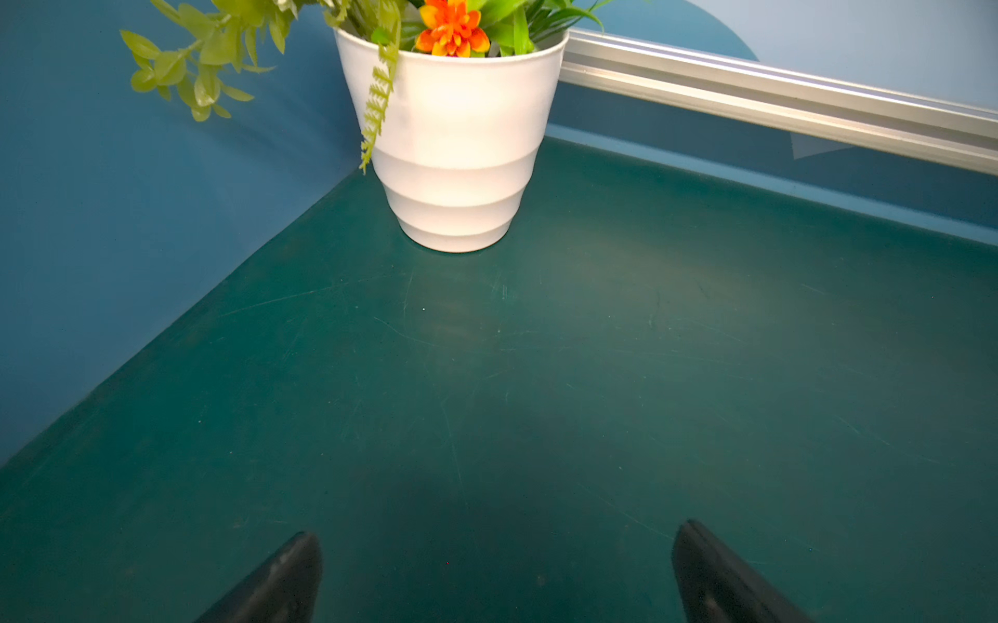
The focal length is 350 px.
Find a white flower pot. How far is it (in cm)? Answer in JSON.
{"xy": [465, 120], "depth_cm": 17.0}
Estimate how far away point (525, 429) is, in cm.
17.7
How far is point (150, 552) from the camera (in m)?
0.137
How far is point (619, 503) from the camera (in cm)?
15.9
